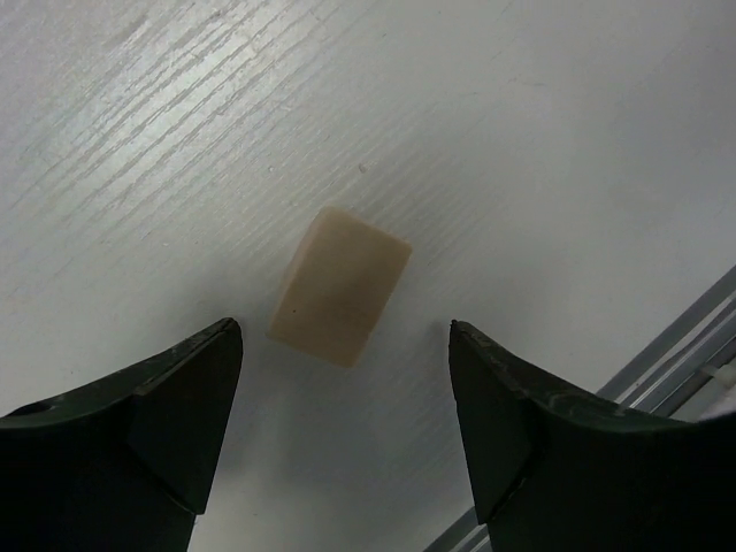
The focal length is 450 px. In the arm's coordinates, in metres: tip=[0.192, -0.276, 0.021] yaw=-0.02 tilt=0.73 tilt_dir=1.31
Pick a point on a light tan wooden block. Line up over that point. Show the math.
Light tan wooden block: pixel (343, 273)
Going straight down, the gripper lands at: (341, 328)
Gap right in the picture ~ 0.000 m
Gap up in the picture ~ 0.019 m
Picture right, in the arm's axes = (cos(yaw), sin(yaw)) = (cos(-0.02), sin(-0.02)) = (1.000, -0.020)
Picture up, in the arm's axes = (-sin(yaw), cos(yaw)) = (0.020, 1.000)
Move = gap right * picture right + gap up * picture up = 0.000 * (1.000, -0.020) + 0.019 * (0.020, 1.000) = (0.000, 0.019) m
Goal = tip + move = (0.192, -0.276) + (0.000, 0.019) = (0.192, -0.257) m
Distance to move = sqrt(0.000**2 + 0.019**2) = 0.019 m
Already lined up (within 0.02 m)? 0.019 < 0.02, so yes
